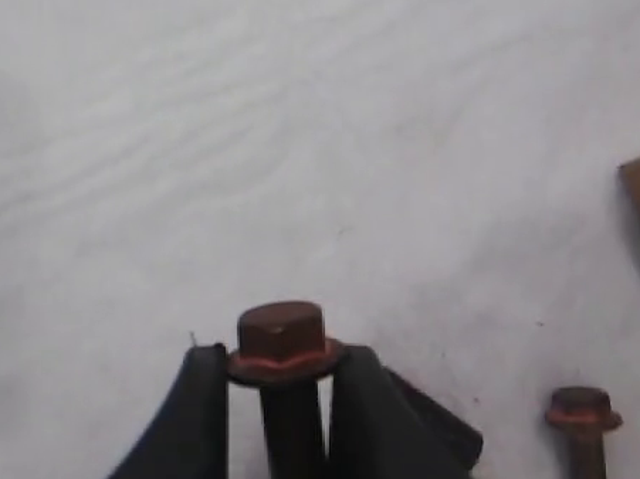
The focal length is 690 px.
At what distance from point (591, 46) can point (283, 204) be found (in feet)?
0.34

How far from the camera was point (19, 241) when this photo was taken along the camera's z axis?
195 mm

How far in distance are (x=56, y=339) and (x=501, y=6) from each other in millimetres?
163

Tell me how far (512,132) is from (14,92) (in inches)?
5.76

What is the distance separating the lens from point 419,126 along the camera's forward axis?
0.20 meters

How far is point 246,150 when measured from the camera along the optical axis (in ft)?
0.66

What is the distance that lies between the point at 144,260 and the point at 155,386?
0.04 meters

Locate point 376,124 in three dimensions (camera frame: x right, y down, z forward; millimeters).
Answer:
(17, -34, 203)

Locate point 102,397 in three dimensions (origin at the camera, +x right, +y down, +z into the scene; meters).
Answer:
(-0.062, 0.045, 0.199)

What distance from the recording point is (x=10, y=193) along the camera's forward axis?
0.19 m

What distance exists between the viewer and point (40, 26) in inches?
7.60

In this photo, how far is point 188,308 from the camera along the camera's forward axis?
20.0 centimetres

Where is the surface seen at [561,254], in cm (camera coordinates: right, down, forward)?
(7.0, 0.4, 21.0)

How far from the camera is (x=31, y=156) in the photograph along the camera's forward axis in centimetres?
19.4

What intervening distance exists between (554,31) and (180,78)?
0.11m

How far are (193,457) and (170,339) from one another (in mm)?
125

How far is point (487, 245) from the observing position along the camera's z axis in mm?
208

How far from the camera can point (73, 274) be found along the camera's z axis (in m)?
0.20
